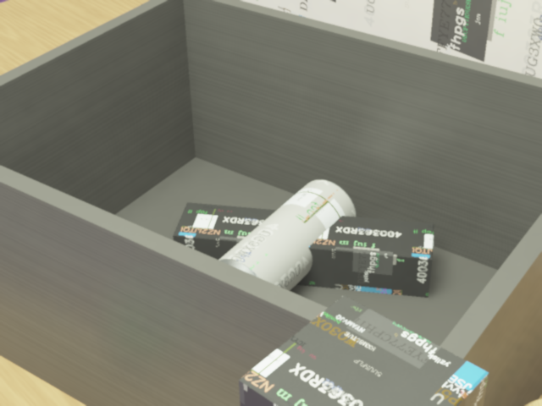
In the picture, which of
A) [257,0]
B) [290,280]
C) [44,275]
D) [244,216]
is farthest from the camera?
[257,0]

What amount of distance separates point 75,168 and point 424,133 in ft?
0.921

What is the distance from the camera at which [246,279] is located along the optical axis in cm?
46.6

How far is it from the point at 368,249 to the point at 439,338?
0.276 feet

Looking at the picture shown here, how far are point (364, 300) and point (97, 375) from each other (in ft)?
0.715

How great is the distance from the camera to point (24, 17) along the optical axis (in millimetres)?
1167

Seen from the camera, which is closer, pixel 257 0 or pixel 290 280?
pixel 290 280

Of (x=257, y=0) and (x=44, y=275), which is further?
(x=257, y=0)

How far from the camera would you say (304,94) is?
75.8 cm

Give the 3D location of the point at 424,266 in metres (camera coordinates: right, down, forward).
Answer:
(0.116, 0.047, 0.686)

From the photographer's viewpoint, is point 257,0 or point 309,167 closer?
point 309,167

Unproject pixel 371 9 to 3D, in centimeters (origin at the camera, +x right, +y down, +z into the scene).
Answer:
(12.2, -23.6, 110.9)

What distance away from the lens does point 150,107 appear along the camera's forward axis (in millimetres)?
795

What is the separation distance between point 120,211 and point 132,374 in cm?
26.4

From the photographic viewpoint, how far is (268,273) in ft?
2.172

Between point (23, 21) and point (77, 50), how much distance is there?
0.500 m

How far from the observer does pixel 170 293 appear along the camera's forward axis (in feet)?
1.633

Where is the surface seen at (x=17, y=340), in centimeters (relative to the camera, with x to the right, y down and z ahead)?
(-17.7, 9.6, 63.6)

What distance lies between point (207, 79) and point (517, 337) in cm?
41.4

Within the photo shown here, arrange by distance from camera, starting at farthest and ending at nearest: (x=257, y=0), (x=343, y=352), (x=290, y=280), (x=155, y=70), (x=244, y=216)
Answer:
(x=257, y=0)
(x=155, y=70)
(x=244, y=216)
(x=290, y=280)
(x=343, y=352)

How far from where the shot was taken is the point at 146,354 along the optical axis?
1.784ft

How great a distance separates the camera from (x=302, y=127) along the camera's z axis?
777 mm

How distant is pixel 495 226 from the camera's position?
2.328ft
